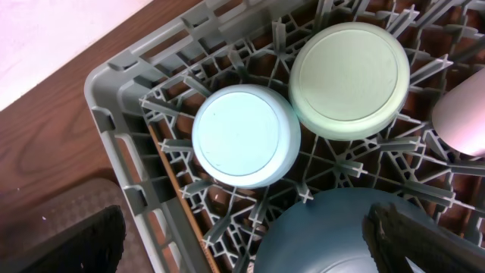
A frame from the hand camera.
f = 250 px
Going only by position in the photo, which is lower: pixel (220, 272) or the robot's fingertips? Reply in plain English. In the photo, pixel (220, 272) appears lower than the robot's fingertips.
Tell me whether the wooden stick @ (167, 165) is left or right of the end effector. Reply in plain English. Left, judging by the image.
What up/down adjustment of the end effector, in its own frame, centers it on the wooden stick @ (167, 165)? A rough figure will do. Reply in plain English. Shift 0.10 metres down.
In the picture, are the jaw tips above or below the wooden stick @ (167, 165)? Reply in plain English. In the picture, the jaw tips are below the wooden stick @ (167, 165).
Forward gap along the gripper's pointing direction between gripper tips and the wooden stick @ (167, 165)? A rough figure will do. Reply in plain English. Looks like 0.21 metres.
